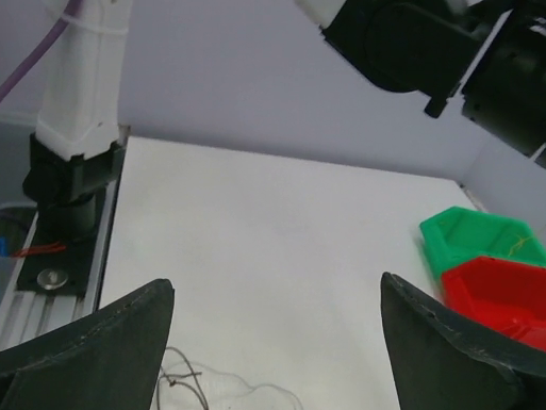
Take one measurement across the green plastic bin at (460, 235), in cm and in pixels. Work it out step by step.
Actual span: about 18.8 cm
Edges: (424, 245), (533, 234)
Span in the image = sqrt((533 - 424)^2 + (245 - 234)^2) = 110 px
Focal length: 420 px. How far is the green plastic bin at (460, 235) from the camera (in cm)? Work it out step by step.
Distance = focal length * actual span / span in the image = 420 * 18.8 / 110 = 71.8 cm
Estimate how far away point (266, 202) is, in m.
0.69
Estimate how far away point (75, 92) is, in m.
0.38
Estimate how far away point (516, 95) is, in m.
0.22
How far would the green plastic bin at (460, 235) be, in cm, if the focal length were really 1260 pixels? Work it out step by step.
Distance = focal length * actual span / span in the image = 1260 * 18.8 / 110 = 215.3 cm
